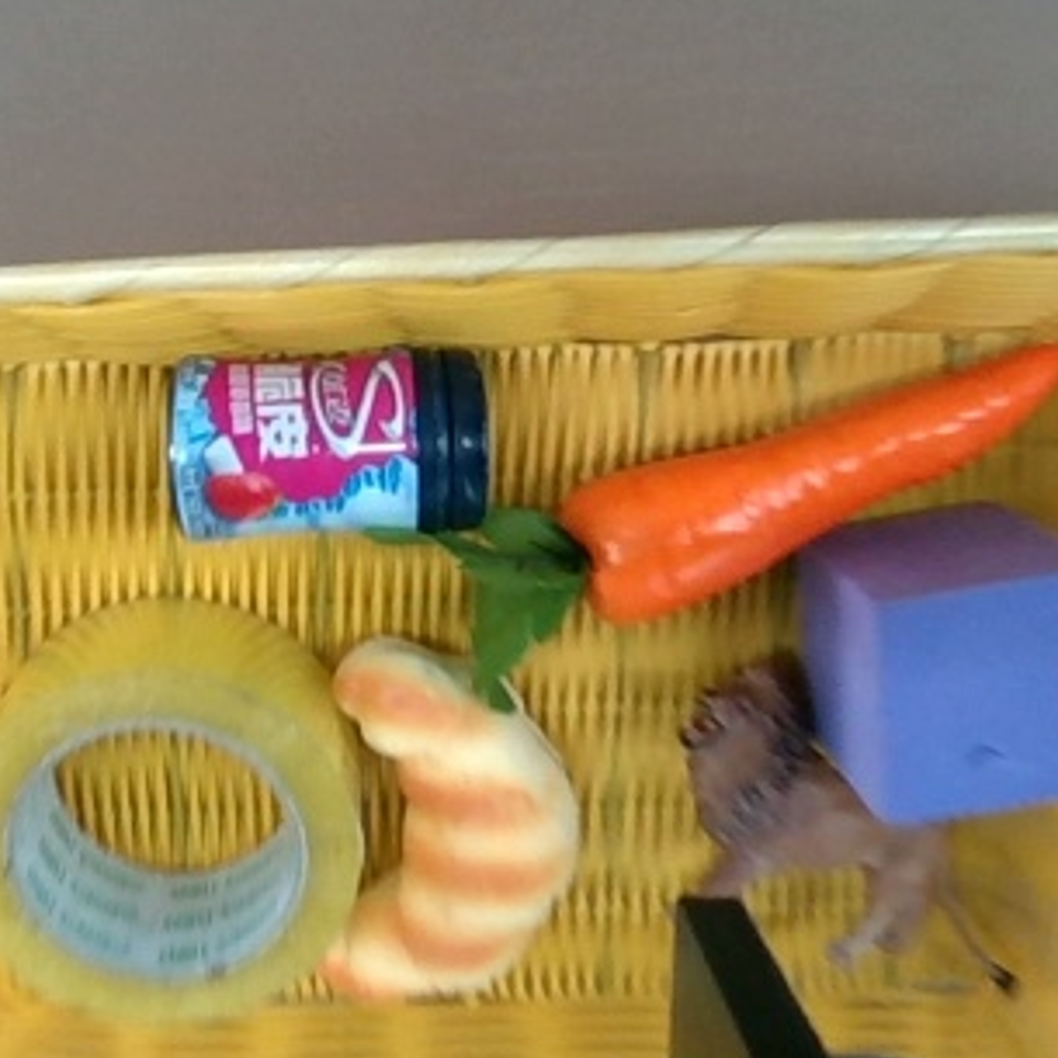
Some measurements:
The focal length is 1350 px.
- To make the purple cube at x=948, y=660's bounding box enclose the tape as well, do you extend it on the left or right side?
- left
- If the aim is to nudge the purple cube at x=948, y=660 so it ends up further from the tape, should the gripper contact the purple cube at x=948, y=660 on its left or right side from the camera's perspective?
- left
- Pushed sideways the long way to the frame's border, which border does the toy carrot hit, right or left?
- left
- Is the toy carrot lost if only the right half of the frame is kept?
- no
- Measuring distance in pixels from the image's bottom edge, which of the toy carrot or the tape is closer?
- the tape
